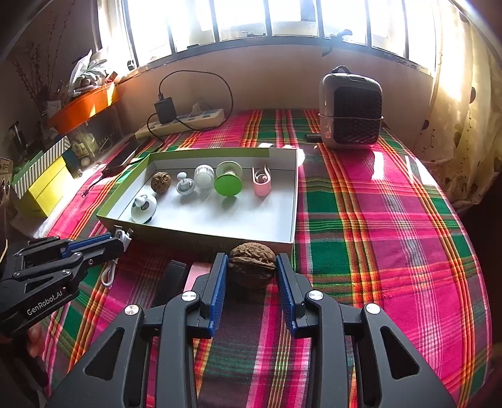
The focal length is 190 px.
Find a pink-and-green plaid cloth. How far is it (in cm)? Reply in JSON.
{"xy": [380, 235], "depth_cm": 17.2}
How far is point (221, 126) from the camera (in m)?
0.427
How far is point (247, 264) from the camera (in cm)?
10.7
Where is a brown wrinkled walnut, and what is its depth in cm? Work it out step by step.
Position in the image: (251, 262)
Edge pixels: (228, 264), (275, 266)
Span in the image = sqrt((275 - 228)^2 + (266 - 264)^2) = 47 px
True span: about 2.8 cm
Depth = focal length * true span / span in the image = 190 * 2.8 / 47 = 11.3 cm
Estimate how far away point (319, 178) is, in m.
0.248
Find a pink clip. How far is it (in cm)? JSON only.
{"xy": [262, 180], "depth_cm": 23.9}
